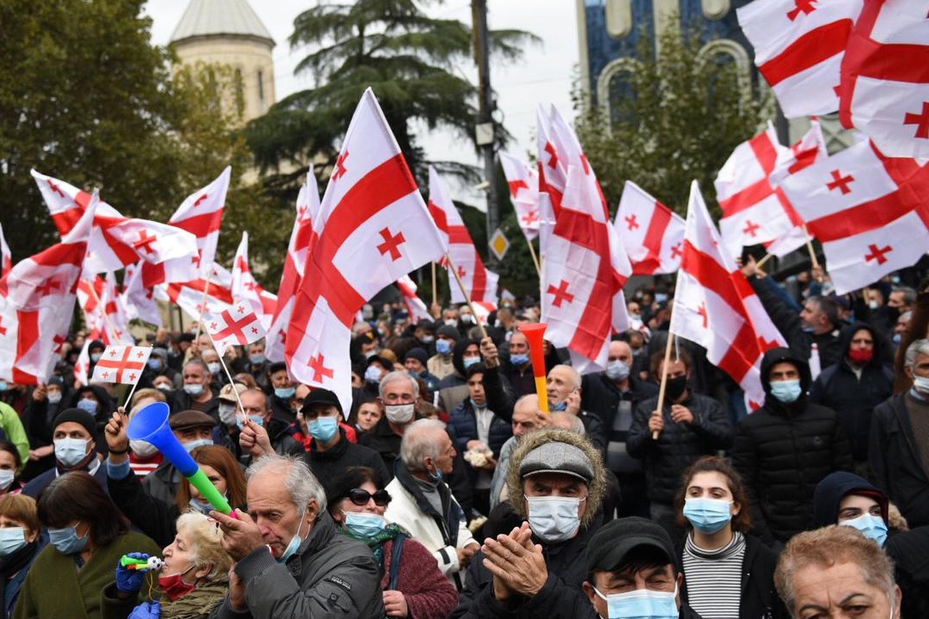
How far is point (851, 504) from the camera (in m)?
4.46
